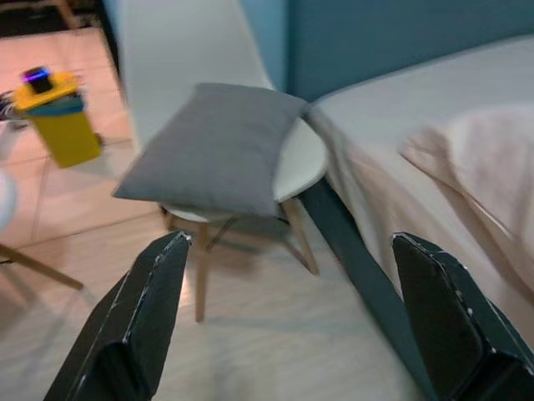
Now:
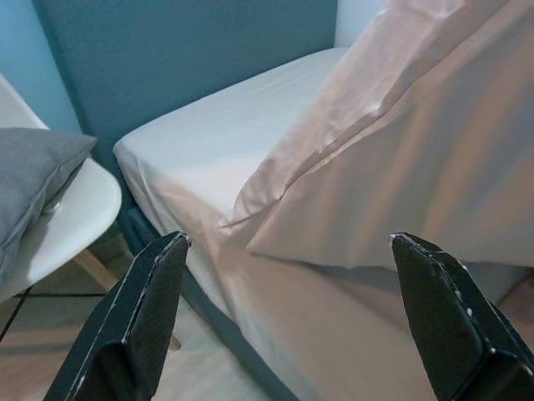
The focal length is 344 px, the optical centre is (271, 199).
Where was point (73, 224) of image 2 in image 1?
[294, 170]
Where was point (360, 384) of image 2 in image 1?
hidden
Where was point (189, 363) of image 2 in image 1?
[324, 287]
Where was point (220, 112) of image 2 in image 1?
[405, 93]
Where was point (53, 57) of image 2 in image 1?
[285, 25]
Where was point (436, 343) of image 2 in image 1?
on the gripper
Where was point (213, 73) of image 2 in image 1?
[404, 53]
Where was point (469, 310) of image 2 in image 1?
on the gripper
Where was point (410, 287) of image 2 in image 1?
on the gripper
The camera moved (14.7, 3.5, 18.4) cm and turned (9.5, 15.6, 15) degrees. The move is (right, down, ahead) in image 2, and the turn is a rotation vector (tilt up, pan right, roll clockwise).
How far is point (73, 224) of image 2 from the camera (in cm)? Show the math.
Same point in image 1: (294, 170)
Lens distortion: small
Corrected for the turn = (294, 170) rotated by (-9.5, -15.6, -15) degrees = (199, 234)
Parallax in x = 199 - 73 = 126 px
Pixels from centre = 199 - 271 = -72 px
Depth = (focal length * move right - pixels from centre * move ahead) / parallax = (344 * 14.7 - (-72) * 18.4) / 126 = (5056.8 - (-1324.8)) / 126 = 6381.6 / 126 = 50.6 cm
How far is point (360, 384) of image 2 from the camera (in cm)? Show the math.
Same point in image 1: hidden, so can't triangulate
Depth by eye ≈ 32.8 cm
